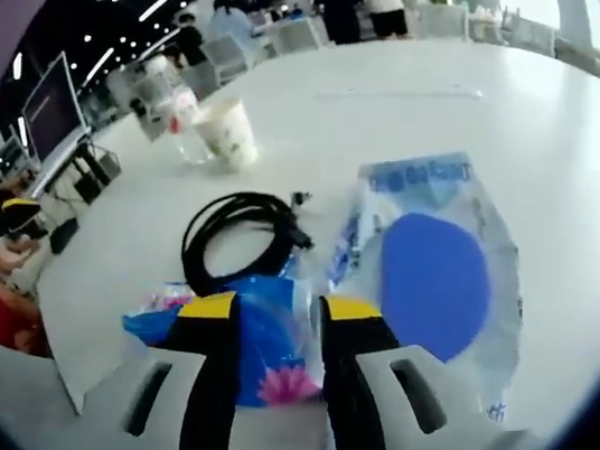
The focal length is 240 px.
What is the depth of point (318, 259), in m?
0.167
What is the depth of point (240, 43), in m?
1.990
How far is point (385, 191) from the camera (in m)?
0.173
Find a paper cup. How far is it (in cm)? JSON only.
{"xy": [222, 123], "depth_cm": 25.2}
